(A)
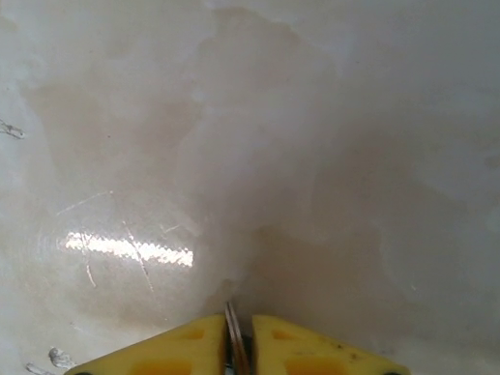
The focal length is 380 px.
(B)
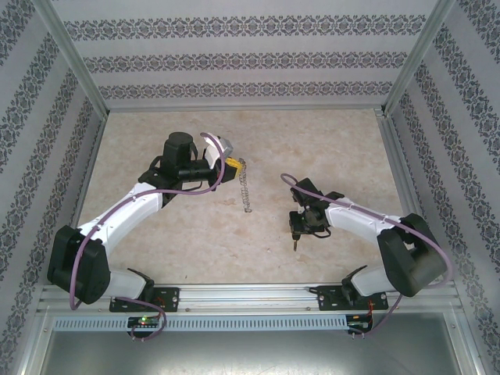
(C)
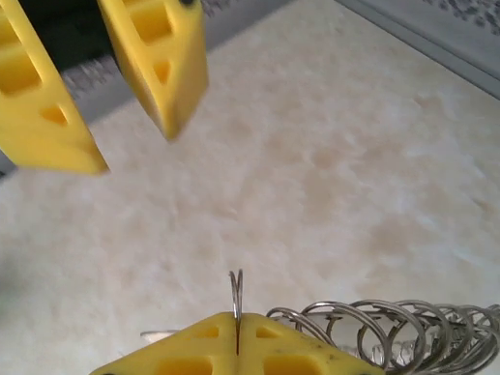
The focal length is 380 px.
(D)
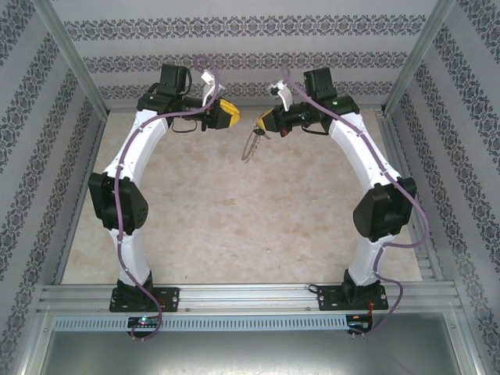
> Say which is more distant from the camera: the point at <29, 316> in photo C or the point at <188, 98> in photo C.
The point at <29, 316> in photo C.
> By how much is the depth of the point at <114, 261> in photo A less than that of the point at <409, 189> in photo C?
12.8 inches.
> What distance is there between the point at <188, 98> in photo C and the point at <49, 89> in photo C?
1.5 inches.
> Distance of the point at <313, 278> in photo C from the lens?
15.9 inches.
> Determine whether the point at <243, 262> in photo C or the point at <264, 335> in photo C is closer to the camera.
The point at <264, 335> in photo C.
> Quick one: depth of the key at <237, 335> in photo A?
3.7 inches.
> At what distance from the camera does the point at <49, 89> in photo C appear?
3.8 inches.
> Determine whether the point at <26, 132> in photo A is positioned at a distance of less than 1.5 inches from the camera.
No.
